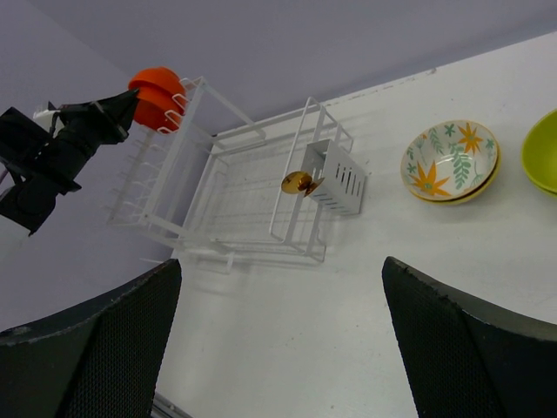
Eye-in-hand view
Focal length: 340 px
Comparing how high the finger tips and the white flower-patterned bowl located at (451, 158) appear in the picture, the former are lower.
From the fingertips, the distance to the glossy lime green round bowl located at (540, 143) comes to 395 mm.
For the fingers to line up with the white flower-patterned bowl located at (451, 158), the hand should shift 240 mm right.
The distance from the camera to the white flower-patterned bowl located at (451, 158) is 492 mm.
